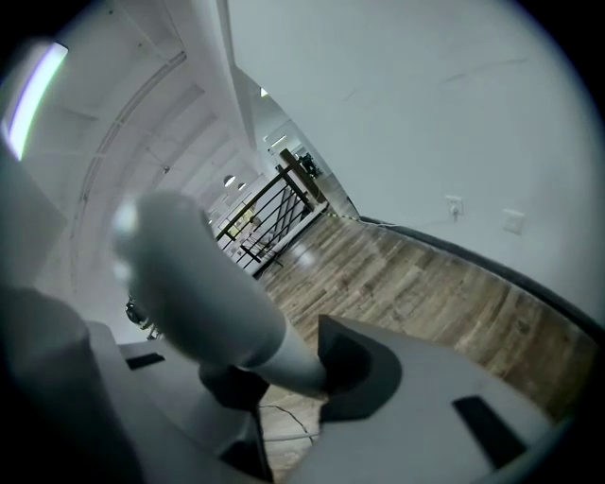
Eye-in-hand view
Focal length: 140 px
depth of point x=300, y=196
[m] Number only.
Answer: 2.46
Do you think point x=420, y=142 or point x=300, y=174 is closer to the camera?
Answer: point x=420, y=142
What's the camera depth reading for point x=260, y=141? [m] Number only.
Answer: 3.69
